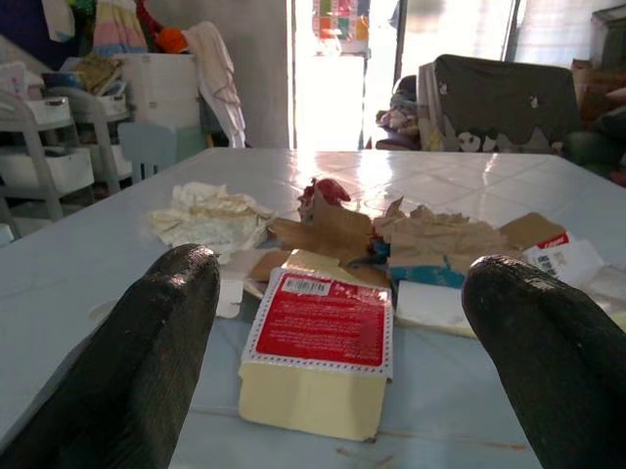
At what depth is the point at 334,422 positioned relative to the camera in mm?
200

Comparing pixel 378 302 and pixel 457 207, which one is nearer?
pixel 378 302

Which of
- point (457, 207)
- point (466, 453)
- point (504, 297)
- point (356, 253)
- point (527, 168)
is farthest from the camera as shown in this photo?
point (527, 168)

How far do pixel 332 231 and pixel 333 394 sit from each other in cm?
18.6

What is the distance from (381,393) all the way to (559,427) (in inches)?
5.93

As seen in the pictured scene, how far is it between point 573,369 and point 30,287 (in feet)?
1.26

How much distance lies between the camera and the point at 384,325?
9.76 inches

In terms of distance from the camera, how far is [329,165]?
0.77m

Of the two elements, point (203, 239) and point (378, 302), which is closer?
point (378, 302)

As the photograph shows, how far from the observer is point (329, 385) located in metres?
0.21

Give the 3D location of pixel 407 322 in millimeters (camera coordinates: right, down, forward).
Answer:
(64, 63, 277)

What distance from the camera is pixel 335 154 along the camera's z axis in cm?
86.1

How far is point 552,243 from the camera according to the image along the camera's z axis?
1.180ft

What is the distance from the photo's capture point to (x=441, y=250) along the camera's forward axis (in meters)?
0.34

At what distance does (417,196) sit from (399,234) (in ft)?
0.83

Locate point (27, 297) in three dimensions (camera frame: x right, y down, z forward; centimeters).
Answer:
(-22.9, 5.1, 31.5)

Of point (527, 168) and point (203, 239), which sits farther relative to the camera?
point (527, 168)

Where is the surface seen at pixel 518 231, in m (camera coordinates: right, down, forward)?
(0.193, -0.002, 0.376)

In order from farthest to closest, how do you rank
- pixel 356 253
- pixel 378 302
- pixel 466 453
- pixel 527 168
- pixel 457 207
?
pixel 527 168 → pixel 457 207 → pixel 356 253 → pixel 378 302 → pixel 466 453

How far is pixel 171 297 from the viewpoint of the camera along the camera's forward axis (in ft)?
0.24

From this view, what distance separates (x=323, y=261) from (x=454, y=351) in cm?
12.6

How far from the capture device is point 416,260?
0.32 metres
